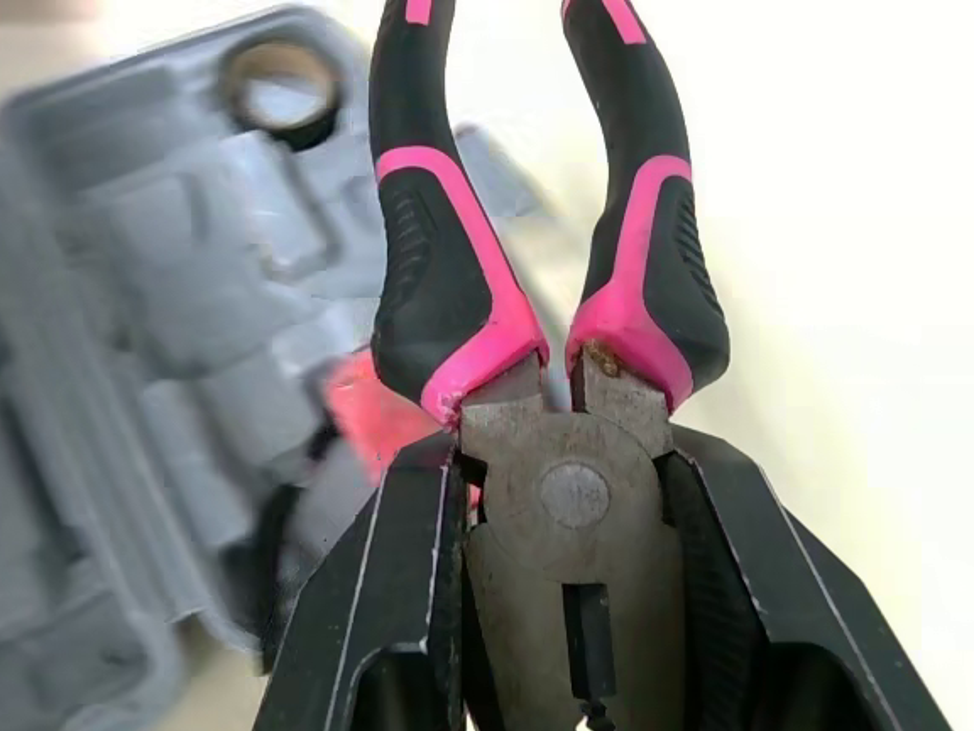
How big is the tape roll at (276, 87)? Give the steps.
Real span ≈ 4.3 cm
Endpoints: (227, 66), (335, 114)
Apparent span = √((335 - 227)² + (114 - 66)²) = 118 px
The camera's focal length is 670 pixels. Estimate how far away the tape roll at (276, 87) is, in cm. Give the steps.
Depth = focal length × real span / apparent span = 670 × 4.3 / 118 = 24.4 cm
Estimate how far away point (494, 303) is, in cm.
8.4
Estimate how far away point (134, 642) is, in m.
0.175
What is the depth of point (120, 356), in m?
0.193
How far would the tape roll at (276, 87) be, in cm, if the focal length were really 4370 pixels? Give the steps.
Depth = focal length × real span / apparent span = 4370 × 4.3 / 118 = 159.2 cm
